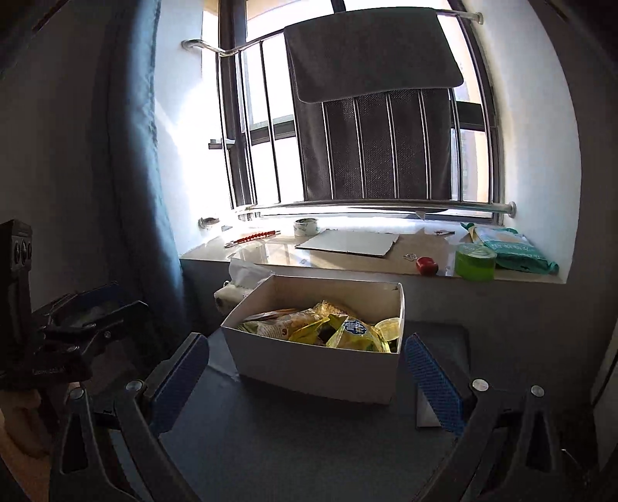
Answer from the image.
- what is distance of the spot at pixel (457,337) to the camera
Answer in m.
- 0.424 metres.
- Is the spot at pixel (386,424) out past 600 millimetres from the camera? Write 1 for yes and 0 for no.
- 0
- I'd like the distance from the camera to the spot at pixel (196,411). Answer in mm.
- 327 millimetres.
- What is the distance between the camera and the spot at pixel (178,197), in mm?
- 771 millimetres.
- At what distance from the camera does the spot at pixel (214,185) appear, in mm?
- 962 millimetres.
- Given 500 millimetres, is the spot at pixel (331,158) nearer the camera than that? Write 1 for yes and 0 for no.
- 0
